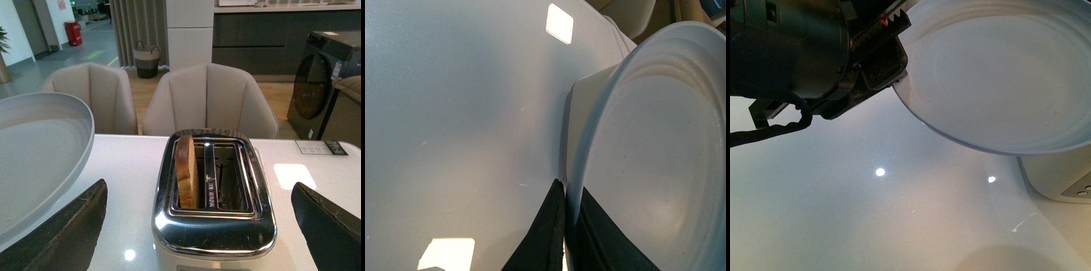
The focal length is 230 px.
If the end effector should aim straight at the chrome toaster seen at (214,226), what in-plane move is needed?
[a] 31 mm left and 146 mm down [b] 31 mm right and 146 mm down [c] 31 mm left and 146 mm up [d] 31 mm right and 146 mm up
b
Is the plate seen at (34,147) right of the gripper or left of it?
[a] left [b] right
a
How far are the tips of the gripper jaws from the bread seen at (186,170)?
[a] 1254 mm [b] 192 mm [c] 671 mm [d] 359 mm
b
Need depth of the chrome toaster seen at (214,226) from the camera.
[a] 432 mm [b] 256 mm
b
